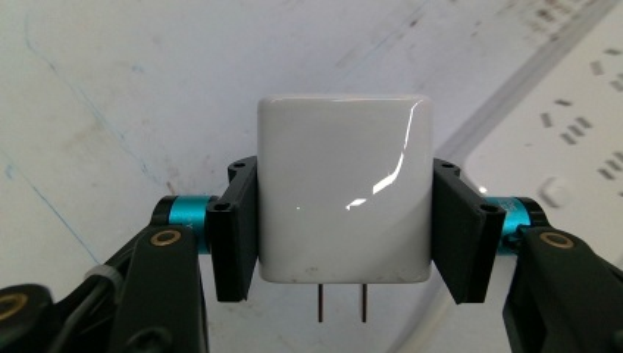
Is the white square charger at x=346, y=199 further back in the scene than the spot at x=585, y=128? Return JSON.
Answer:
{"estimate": false}
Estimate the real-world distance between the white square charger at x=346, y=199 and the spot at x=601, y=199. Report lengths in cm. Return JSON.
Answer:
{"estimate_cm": 15.3}
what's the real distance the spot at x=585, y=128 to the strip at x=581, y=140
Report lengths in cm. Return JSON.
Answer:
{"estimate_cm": 0.7}
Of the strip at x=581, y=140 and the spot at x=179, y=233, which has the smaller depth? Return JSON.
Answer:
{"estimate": "spot at x=179, y=233"}
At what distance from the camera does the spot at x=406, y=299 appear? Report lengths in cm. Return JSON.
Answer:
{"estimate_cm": 17.8}
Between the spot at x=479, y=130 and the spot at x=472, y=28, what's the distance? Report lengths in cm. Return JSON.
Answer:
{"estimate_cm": 6.8}
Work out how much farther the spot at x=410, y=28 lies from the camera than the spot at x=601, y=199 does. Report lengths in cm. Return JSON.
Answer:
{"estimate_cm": 4.4}
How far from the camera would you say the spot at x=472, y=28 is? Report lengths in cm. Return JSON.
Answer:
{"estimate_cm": 20.4}
